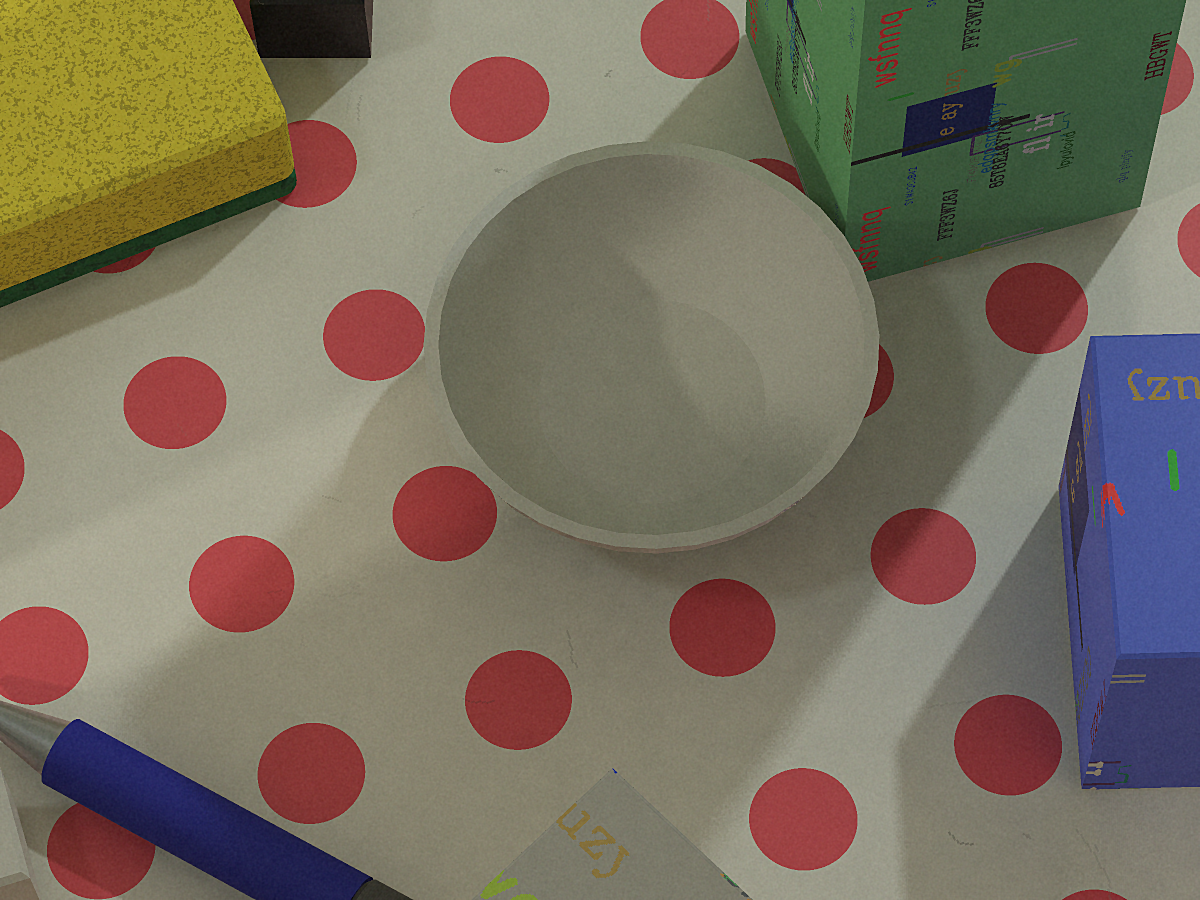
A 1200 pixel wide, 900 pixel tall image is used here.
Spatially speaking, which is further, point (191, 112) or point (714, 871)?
point (191, 112)

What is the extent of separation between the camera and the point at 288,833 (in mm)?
794

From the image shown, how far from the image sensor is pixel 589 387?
84.3 cm

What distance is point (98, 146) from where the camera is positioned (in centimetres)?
83.7

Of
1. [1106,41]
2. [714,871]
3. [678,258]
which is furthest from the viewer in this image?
[678,258]

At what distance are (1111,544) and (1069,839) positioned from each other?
7.8 cm

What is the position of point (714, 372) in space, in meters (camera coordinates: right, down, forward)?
(0.024, -0.016, 0.844)

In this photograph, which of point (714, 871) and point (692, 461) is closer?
point (714, 871)

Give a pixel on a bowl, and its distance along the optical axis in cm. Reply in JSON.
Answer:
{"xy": [651, 346], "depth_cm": 84.7}

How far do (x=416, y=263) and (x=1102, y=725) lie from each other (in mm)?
186

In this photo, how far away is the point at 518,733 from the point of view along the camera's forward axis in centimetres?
81.4

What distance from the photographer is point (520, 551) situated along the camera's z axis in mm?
832

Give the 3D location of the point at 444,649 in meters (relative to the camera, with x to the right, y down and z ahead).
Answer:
(-0.032, 0.041, 0.822)

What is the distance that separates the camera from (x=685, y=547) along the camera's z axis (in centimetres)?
79.9

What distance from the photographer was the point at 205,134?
838 mm

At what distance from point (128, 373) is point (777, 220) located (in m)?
0.14

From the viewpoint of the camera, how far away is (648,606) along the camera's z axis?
82.6 cm

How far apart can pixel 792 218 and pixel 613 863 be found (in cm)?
26.8
